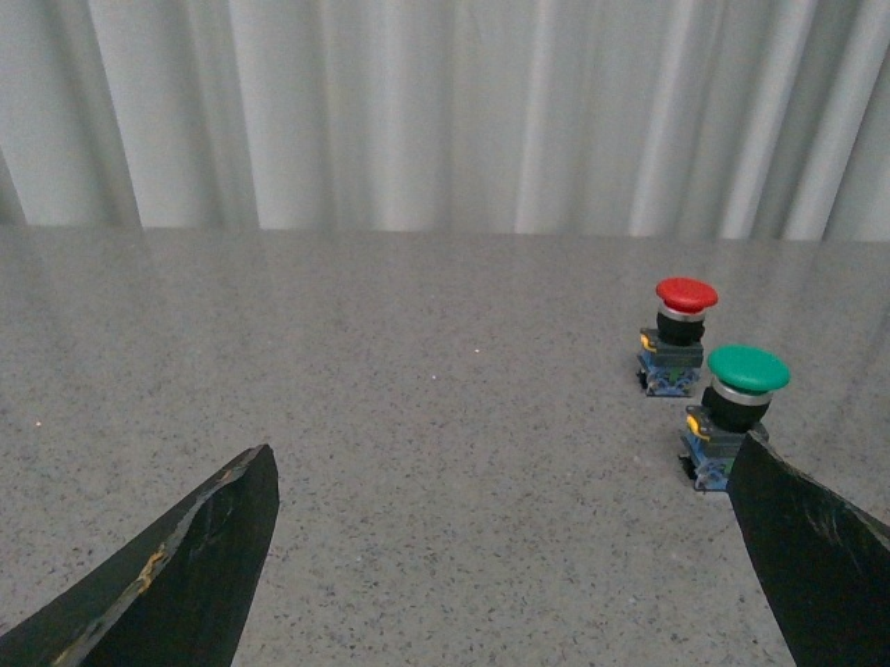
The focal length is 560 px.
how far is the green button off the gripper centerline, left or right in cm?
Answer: right by 14.5
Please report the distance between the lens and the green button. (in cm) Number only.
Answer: 27.8
